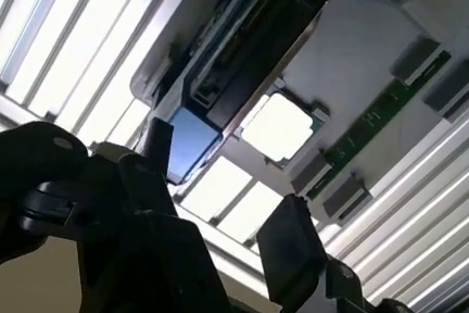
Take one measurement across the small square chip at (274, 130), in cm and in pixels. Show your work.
Real size ~ 4.2 cm
Edge pixels: (260, 151), (295, 103)
Size in pixels = sqrt((295 - 260)**2 + (151 - 103)**2) = 59 px
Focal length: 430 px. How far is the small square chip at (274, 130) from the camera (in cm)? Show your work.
Distance from the camera = focal length * real size / size in pixels = 430 * 4.2 / 59 = 30.6 cm
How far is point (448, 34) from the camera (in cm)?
16.2
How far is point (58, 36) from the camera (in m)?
0.299
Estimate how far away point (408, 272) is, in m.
0.404
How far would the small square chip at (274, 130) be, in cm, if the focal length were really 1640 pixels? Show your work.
Distance from the camera = focal length * real size / size in pixels = 1640 * 4.2 / 59 = 116.7 cm
